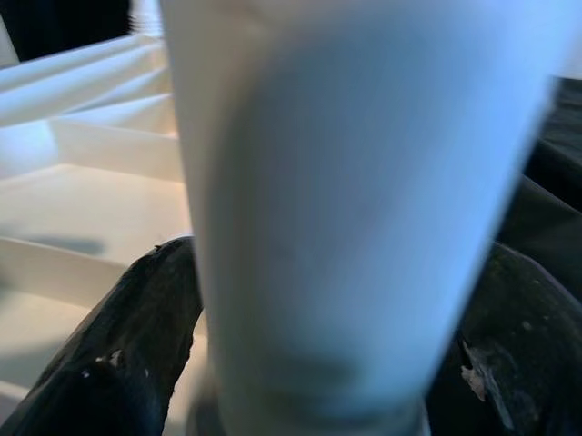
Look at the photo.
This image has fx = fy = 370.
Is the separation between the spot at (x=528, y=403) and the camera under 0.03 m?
No.
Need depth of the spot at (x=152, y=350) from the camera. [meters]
0.065
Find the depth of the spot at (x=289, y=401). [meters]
0.064
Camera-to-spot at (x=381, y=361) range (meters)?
0.061
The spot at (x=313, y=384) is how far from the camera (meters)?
0.061
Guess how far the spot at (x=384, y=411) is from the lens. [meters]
0.065
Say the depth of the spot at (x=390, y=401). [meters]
0.065
